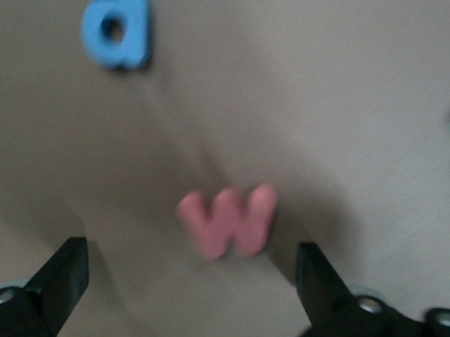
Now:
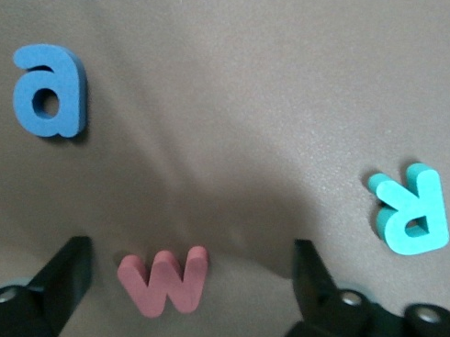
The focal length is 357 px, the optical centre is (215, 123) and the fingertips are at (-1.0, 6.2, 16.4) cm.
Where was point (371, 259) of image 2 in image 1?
out of view
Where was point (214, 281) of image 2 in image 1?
[278, 229]
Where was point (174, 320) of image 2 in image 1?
[231, 268]
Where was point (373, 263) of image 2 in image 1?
out of view
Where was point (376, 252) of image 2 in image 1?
out of view
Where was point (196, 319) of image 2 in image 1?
[257, 265]
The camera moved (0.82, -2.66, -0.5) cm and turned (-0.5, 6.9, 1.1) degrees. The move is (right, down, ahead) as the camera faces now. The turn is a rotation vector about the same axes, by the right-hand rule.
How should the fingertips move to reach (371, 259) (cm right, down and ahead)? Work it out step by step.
Match in image 1: out of view, so can't triangulate
Estimated depth ≈ 14.8 cm
Right of the camera = (x - centre x) · depth / focal length = (371 - 215) · 14.8 / 357 = 6.5 cm
Down from the camera = (y - centre y) · depth / focal length = (259 - 123) · 14.8 / 357 = 5.6 cm
From the fingertips = (right, down, depth) - fingertips = (6.5, 5.6, 14.8) - (-1.0, 6.2, 16.4) = (7.5, -0.6, -1.6) cm
Between the fingers? no
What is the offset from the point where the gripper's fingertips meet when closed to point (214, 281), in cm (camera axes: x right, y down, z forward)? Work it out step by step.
Match in image 1: (278, 229)
Lens distortion: small
With the camera's turn undone = (278, 229) rotated by (0.5, -6.9, -1.1) degrees = (236, 223)
Parallax in y = 223 - 281 = -58 px
Pixels from centre = 223 - 123 = 100 px
Depth = (focal length · move down - pixels from centre · move ahead) / parallax = (357 · (-2.66) - 100 · (-0.5)) / (-58) = (-949.62 - (-50)) / (-58) = -899.62 / (-58) = 15.5 cm
Right of the camera = (x - centre x) · depth / focal length = (214 - 215) · 15.5 / 357 = 0.0 cm
Down from the camera = (y - centre y) · depth / focal length = (281 - 123) · 15.5 / 357 = 6.9 cm
From the fingertips = (right, down, depth) - fingertips = (0.0, 6.9, 15.5) - (-1.0, 6.2, 16.4) = (1.0, 0.7, -0.9) cm
Between the fingers? yes
